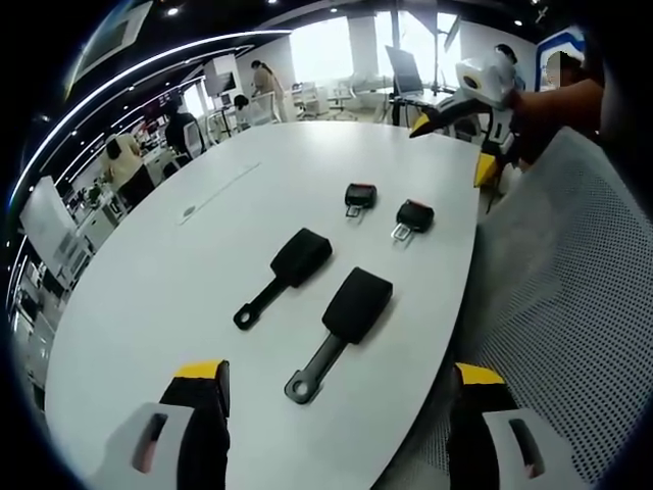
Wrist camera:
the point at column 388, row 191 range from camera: 38.0 centimeters
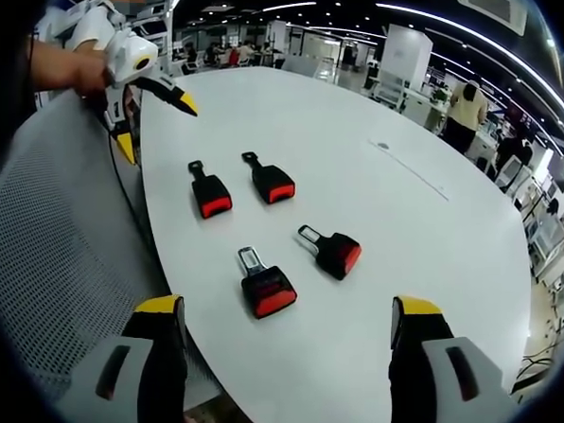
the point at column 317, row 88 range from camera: 99.7 centimeters
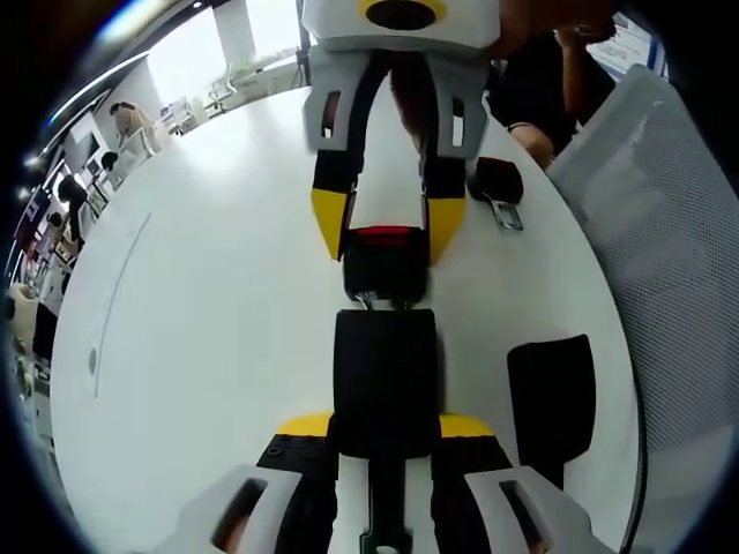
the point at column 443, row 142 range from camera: 11.0 centimeters
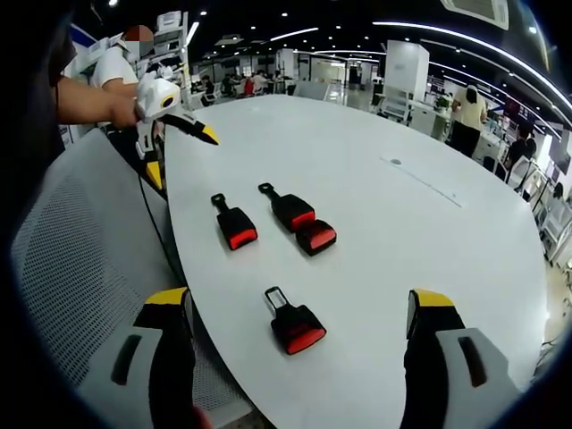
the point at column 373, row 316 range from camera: 20.9 centimeters
